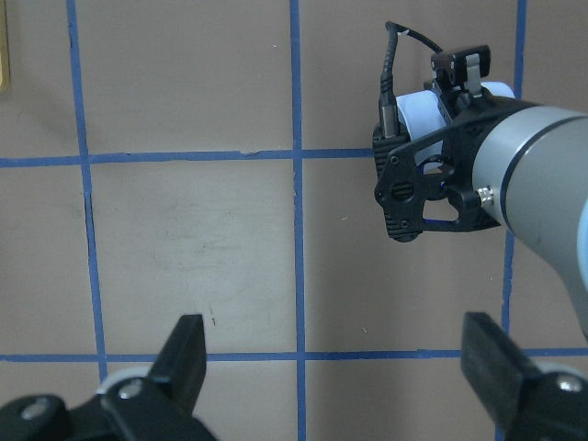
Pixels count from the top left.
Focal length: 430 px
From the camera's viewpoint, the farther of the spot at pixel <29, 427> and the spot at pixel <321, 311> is the spot at pixel <321, 311>.
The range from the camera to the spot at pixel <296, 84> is 46 centimeters.
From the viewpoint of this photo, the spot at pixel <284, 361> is 51 centimeters away.
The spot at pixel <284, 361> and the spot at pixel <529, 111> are 38 centimeters apart.
